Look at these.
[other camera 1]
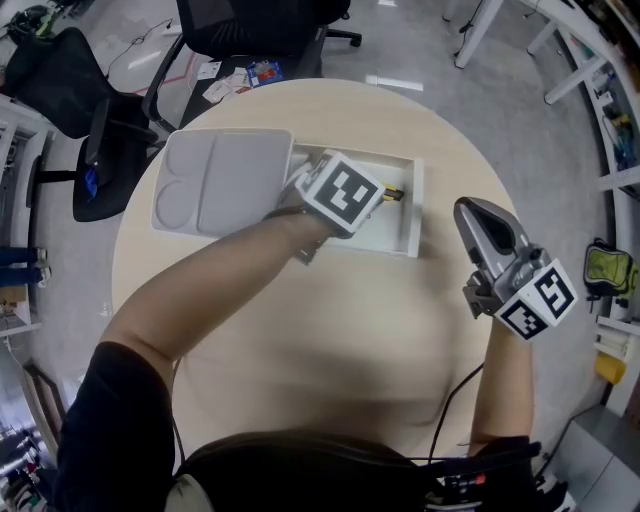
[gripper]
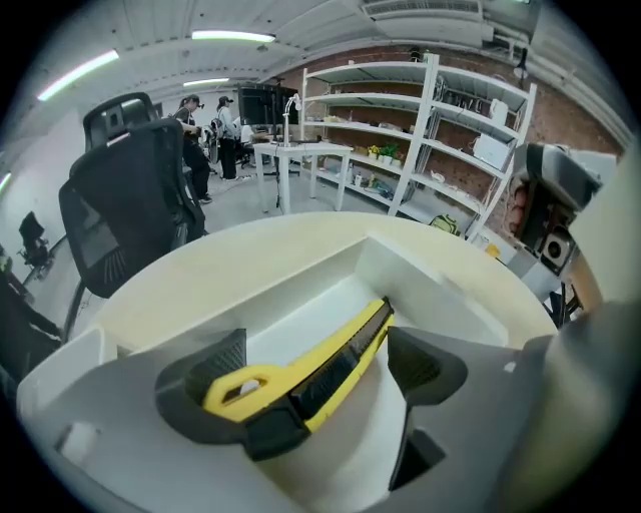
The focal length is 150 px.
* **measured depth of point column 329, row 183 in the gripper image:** 2.6 m.
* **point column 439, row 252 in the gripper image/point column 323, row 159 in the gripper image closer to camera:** Point column 439, row 252 in the gripper image.
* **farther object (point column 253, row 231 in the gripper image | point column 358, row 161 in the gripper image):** Point column 358, row 161 in the gripper image.
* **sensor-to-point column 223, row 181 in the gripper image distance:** 2.5 m.
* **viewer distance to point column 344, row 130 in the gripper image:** 2.2 m.
